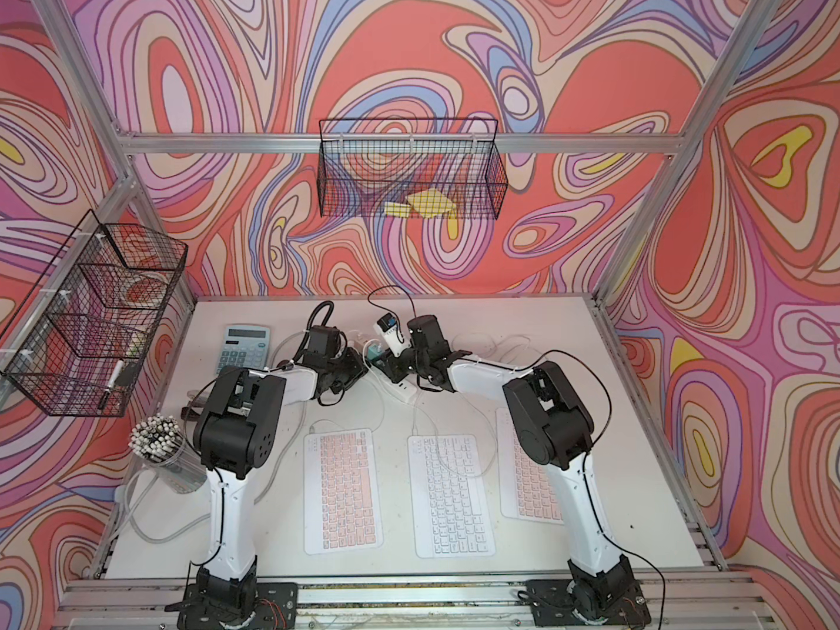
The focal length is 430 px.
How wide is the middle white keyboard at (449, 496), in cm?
14.8
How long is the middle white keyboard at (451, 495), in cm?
24.3
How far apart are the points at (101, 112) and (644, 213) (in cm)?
121.2
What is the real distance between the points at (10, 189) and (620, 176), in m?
1.184
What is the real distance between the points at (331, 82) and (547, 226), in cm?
62.6
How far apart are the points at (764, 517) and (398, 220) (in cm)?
93.2
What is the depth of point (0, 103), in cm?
65.1
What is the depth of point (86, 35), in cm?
77.0
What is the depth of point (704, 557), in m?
0.813
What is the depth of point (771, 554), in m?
0.735
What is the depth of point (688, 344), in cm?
92.4
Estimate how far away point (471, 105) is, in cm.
88.3
